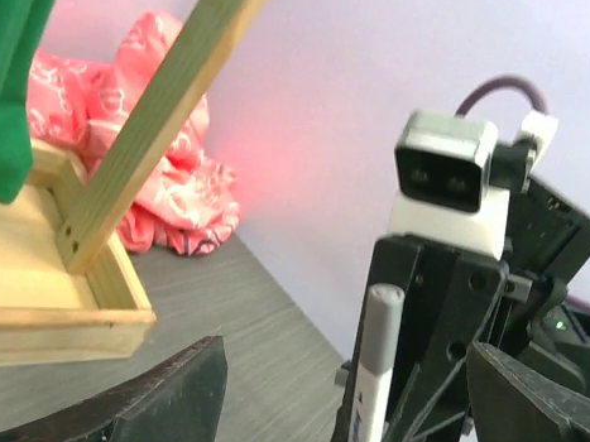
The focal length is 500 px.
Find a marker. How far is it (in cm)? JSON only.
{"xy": [384, 298], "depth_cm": 16.4}
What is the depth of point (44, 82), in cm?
53.8
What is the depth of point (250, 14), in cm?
36.3
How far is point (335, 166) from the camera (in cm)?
74.4
